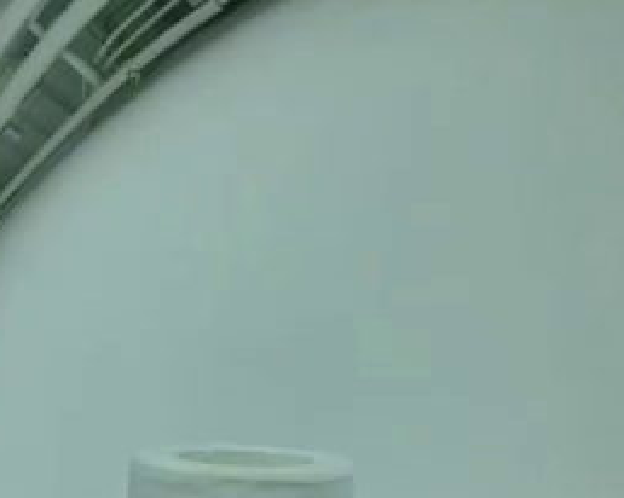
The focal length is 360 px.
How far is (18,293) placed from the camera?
2.807ft

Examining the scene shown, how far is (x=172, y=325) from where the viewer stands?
17.45 inches

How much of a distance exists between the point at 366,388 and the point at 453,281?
0.117 meters

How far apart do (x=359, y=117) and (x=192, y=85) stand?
0.636 m

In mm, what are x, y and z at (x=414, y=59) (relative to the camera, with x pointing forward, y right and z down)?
(540, 151, -277)

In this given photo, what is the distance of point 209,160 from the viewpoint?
0.647 m

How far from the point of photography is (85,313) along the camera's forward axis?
579mm

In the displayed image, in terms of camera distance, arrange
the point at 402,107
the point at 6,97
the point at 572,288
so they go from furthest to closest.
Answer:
the point at 6,97, the point at 402,107, the point at 572,288

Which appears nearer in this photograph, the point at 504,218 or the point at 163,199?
the point at 504,218

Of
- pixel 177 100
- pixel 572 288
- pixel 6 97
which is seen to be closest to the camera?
pixel 572 288

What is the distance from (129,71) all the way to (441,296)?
1301 millimetres

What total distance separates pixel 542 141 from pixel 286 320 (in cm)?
31.5

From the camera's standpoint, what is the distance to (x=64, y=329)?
0.592 m

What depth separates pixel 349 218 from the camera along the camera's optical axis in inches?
16.13

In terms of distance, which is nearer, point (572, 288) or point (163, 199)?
point (572, 288)

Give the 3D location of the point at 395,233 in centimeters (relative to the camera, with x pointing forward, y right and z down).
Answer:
(37.1, 8.1, -1.6)

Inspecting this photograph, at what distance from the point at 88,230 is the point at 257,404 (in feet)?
2.277

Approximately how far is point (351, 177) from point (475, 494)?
34.7 centimetres

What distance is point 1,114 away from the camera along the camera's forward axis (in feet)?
3.958

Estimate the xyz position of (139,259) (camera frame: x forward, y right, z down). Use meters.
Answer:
(0.578, -0.287, 0.008)

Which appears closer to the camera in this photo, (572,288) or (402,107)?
(572,288)

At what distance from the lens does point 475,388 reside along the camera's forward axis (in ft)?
0.831

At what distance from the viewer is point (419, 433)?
0.249 metres
